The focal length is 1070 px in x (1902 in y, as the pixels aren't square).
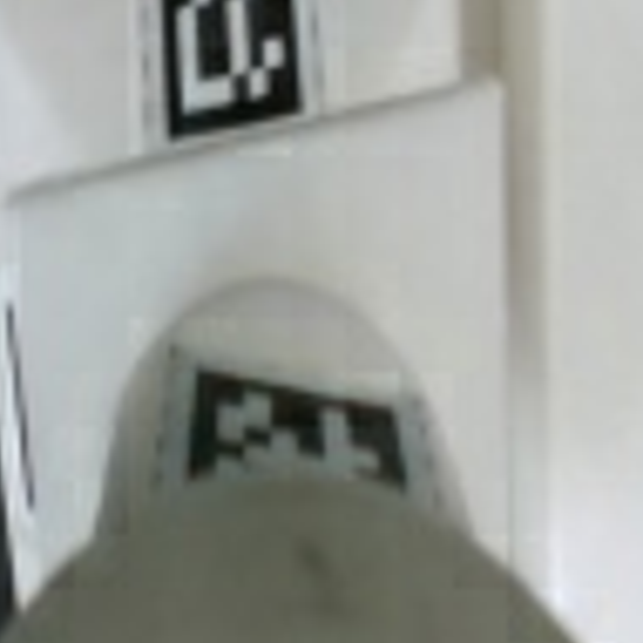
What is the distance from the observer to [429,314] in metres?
0.124

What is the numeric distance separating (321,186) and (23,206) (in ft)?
0.109

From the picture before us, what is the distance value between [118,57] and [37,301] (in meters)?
0.047

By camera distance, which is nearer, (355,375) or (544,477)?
(355,375)

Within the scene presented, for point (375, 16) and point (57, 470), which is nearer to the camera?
point (57, 470)

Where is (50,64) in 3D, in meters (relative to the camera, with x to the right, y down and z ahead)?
(-0.041, -0.022, 0.159)

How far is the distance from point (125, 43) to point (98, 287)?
4.7 cm

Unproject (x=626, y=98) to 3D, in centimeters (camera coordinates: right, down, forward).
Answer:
(4.2, -1.7, 15.7)

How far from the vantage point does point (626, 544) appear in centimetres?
16.8

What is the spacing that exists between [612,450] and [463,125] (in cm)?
5.6

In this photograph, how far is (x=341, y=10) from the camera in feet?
0.534

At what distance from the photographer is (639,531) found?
168 mm

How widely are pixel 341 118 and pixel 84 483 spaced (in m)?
0.037

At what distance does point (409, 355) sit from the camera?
0.124m

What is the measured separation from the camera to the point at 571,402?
16.3 cm

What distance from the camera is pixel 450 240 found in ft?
0.405

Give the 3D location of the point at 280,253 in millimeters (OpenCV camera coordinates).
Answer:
(-5, -4, 121)

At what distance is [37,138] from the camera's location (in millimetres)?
160

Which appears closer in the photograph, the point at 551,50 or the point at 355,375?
the point at 355,375

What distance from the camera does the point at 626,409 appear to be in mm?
164

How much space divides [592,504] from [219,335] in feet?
0.238
